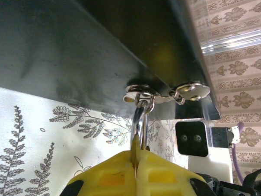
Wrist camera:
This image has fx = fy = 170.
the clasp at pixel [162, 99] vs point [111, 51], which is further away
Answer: The clasp at pixel [162, 99], I'd say.
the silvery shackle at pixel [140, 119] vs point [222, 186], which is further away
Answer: Point [222, 186], I'd say.
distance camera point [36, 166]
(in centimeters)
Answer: Close to 9 centimeters.
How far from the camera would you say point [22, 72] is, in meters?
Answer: I'd estimate 0.07 meters.
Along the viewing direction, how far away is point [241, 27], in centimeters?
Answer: 66 centimeters.
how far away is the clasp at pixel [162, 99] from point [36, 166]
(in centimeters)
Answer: 8 centimeters or so.
